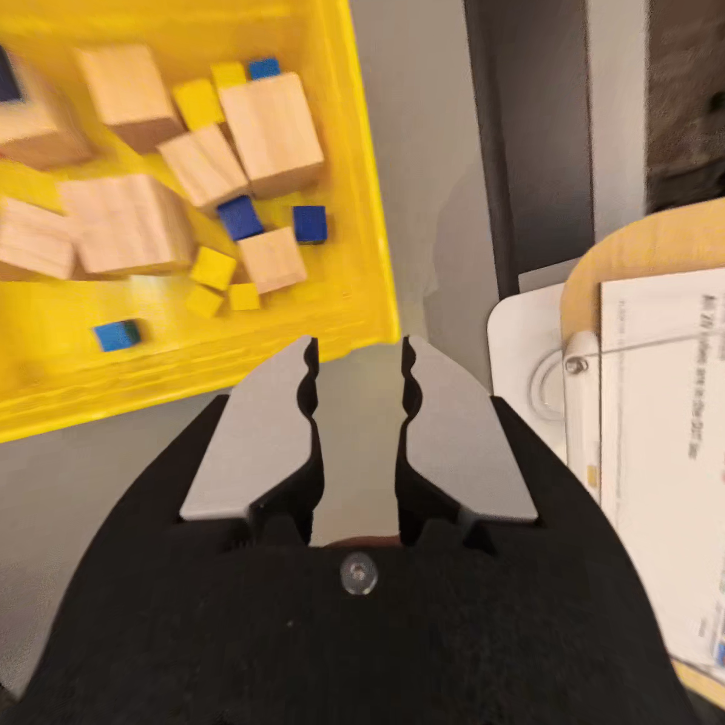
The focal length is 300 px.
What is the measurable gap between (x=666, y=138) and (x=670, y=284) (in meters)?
1.49

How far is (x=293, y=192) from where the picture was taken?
9.57 inches

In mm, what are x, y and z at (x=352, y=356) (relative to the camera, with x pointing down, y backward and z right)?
(-6, -294, -9)

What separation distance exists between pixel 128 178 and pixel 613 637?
26.8cm

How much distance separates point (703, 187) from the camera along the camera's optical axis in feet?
3.73

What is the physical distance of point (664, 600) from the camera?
0.706ft

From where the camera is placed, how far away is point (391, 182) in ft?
0.87

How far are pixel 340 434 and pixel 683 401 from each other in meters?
0.25

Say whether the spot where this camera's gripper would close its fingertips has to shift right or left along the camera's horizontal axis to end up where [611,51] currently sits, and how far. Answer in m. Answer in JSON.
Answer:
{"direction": "right", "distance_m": 0.230}

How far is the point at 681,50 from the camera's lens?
1.00 m

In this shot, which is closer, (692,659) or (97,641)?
(97,641)

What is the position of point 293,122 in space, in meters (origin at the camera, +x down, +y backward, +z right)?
(-0.154, -0.195, -0.044)

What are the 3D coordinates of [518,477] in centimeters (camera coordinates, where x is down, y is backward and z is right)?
(2.6, -6.9, 3.5)

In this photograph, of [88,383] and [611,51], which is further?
[611,51]

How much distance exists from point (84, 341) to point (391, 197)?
0.28 metres

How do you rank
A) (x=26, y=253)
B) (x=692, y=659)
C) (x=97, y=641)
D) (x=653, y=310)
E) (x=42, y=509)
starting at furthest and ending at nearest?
(x=42, y=509), (x=692, y=659), (x=26, y=253), (x=653, y=310), (x=97, y=641)

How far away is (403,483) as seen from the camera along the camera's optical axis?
74 millimetres

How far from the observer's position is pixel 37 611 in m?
0.29

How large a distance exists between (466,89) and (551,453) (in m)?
0.32

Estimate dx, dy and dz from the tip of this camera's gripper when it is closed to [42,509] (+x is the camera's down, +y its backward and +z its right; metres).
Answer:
(0.138, -0.122, -0.278)

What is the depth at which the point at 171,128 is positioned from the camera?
0.20m

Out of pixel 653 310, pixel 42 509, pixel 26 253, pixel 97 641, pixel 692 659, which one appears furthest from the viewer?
pixel 42 509

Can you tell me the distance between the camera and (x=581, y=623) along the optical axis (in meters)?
0.04

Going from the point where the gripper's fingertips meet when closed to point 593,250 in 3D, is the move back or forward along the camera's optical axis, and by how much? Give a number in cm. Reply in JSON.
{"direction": "forward", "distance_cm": 3.3}

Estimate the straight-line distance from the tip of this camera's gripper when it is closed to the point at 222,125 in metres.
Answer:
0.19

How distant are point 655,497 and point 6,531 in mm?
504
